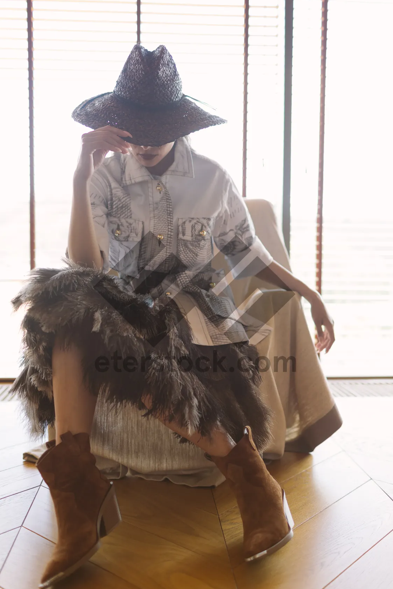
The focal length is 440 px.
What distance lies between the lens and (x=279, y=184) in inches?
91.3

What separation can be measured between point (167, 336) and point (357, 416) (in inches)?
45.8

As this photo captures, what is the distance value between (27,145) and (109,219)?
4.31 feet

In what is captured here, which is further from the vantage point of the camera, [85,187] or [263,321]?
[263,321]

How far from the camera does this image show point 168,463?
1.15m

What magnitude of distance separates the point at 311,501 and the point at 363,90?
2.06 m

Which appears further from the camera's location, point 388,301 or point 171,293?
point 388,301

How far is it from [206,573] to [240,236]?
80cm

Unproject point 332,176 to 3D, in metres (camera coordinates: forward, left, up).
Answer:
(2.30, -0.72, 0.62)

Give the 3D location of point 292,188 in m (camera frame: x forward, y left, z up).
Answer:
(2.29, -0.50, 0.55)

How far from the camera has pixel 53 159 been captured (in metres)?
2.15

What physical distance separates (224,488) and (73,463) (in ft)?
1.68

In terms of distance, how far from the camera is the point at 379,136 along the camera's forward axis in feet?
7.50

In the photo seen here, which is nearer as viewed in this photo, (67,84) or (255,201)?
(255,201)

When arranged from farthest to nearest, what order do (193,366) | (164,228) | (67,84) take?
(67,84), (164,228), (193,366)

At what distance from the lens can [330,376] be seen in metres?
2.35

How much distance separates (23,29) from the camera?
2.12m

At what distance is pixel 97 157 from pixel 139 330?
0.44m

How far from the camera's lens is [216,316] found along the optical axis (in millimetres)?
1024

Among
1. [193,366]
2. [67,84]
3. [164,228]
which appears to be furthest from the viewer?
[67,84]

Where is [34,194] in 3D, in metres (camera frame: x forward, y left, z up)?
(2.18, 0.81, 0.50)

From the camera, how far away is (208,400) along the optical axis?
90 centimetres

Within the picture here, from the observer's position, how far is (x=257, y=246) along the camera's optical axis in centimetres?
122
